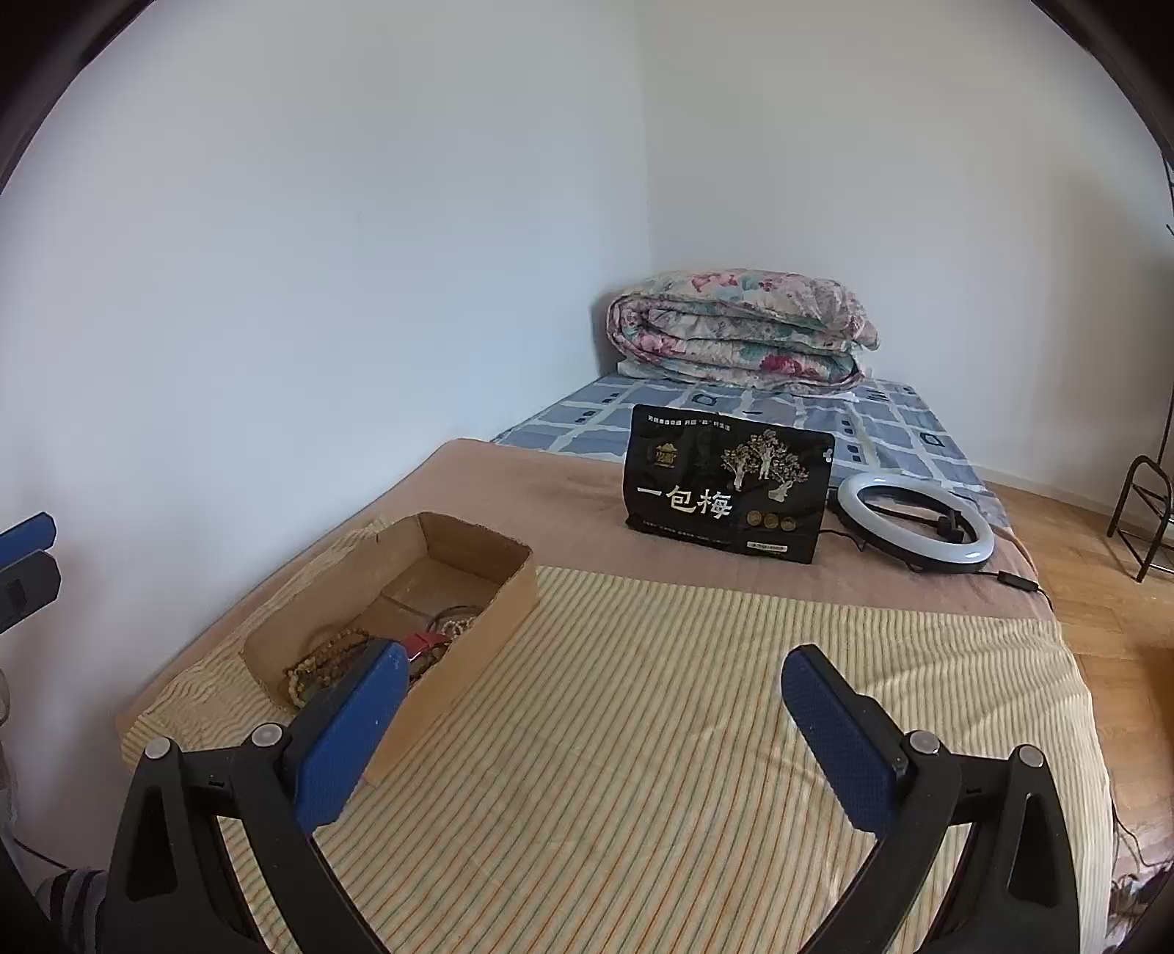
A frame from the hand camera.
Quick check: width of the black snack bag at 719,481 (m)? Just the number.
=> 0.148
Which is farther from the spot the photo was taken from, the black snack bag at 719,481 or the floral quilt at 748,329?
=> floral quilt
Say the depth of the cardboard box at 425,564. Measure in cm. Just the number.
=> 48.5
